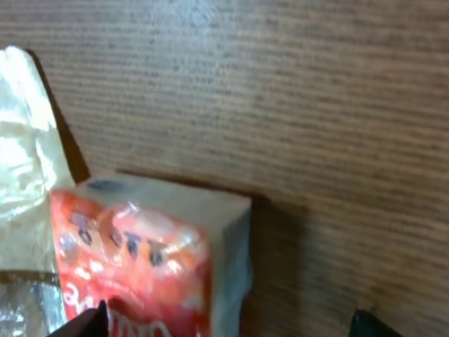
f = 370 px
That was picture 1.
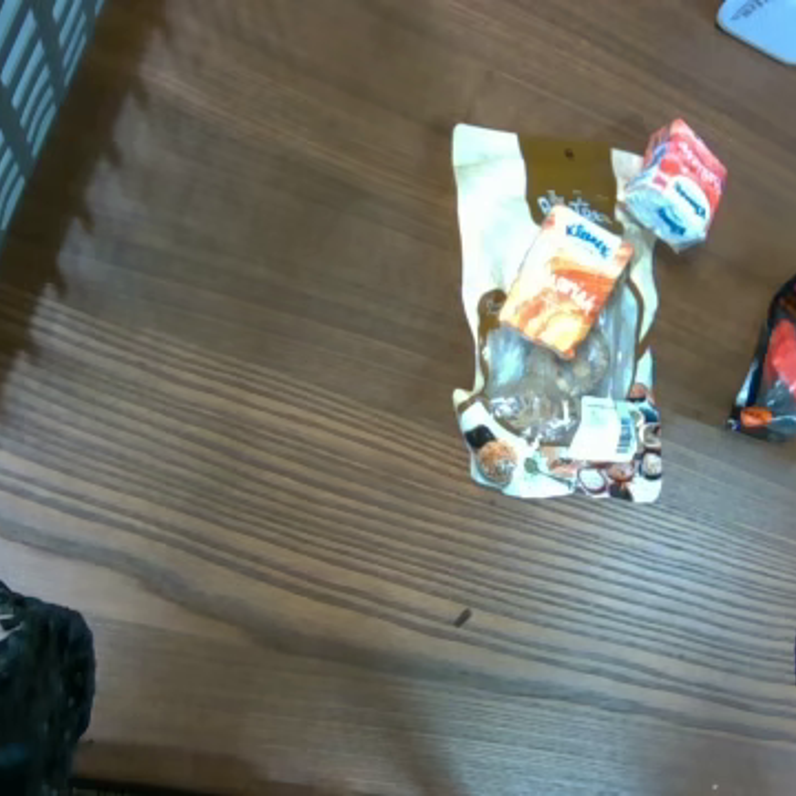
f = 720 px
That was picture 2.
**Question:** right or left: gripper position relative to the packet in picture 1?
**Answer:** right

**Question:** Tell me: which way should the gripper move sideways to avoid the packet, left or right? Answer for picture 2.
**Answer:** left

